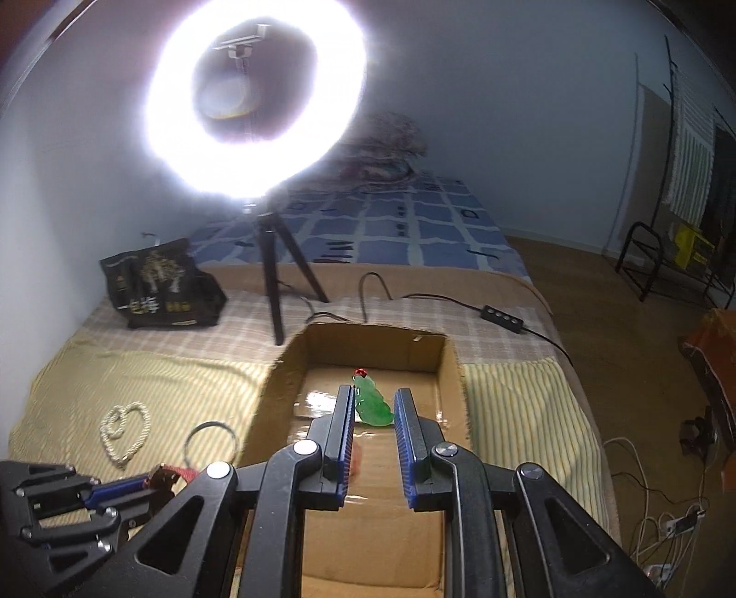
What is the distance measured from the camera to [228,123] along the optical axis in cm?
24.0

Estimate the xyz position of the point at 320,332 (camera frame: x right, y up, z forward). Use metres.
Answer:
(-0.056, -0.015, 0.312)

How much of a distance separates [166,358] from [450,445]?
0.420 m

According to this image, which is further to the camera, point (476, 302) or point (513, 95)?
point (513, 95)

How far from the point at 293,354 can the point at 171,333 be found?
0.892ft

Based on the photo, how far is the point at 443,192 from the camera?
1056 mm

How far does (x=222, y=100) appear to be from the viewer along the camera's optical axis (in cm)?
21.9

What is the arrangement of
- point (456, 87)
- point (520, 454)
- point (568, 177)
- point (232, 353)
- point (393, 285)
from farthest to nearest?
point (568, 177)
point (456, 87)
point (393, 285)
point (232, 353)
point (520, 454)

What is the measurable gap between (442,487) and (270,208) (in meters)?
0.358

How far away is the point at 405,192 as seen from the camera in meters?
1.023

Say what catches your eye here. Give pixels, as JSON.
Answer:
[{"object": "green pendant", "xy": [374, 407]}]

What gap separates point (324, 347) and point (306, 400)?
0.211 feet

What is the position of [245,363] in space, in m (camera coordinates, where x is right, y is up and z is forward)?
(-0.160, -0.056, 0.335)

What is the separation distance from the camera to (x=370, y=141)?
859mm

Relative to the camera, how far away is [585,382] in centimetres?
68.7

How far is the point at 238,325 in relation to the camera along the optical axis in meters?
0.405

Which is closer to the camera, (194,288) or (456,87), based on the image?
(194,288)

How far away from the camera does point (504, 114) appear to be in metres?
1.092
